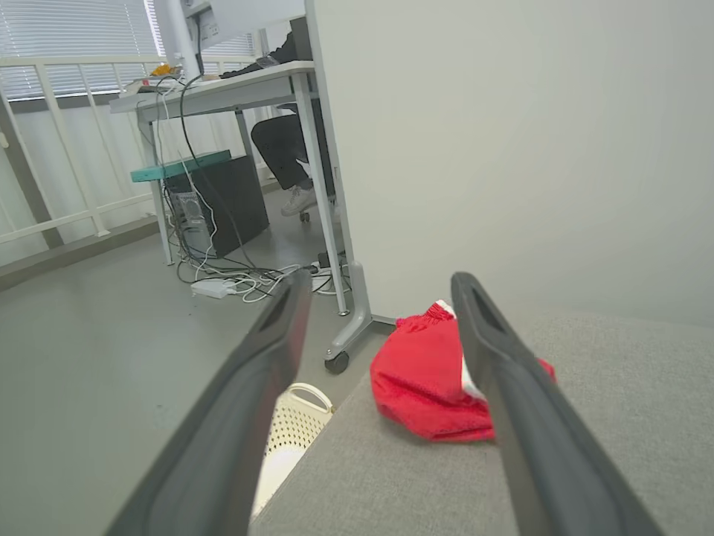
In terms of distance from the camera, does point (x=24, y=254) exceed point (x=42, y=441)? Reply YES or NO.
YES
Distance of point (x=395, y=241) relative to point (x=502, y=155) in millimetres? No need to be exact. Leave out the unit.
332
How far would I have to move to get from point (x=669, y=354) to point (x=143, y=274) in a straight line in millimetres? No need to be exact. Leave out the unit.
2113
